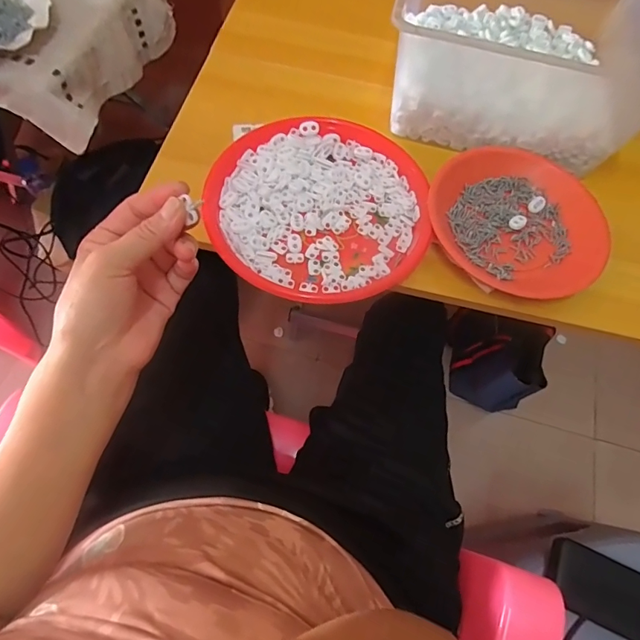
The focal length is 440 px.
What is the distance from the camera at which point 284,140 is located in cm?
50.1

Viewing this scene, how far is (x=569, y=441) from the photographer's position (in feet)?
2.962

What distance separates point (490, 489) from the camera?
85.0cm

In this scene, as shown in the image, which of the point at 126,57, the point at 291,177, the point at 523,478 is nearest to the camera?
the point at 291,177

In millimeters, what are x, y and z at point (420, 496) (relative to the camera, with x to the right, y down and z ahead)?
(107, 188, 470)

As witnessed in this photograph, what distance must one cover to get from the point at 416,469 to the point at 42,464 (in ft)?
1.168

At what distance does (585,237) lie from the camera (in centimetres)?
47.7

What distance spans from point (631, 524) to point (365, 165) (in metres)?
0.844

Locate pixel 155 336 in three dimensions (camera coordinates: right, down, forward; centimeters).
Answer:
(-11.0, 1.1, 29.3)

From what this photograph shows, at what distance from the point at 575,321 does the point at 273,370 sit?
0.608 m

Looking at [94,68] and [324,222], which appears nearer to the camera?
[324,222]

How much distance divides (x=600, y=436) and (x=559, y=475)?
13.0 cm

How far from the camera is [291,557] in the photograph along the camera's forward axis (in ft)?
1.112

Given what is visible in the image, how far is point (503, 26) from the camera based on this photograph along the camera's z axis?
22.88 inches

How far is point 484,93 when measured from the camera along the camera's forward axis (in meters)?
0.526

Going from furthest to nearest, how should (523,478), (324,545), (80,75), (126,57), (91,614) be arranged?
(523,478)
(126,57)
(80,75)
(324,545)
(91,614)

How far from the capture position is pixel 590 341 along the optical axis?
3.124ft

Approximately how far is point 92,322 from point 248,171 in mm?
285

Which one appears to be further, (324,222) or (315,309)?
(315,309)

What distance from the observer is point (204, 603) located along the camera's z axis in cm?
27.8

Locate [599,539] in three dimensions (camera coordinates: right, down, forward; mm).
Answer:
(363, 285, 571)

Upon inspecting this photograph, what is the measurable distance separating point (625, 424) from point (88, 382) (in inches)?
40.40
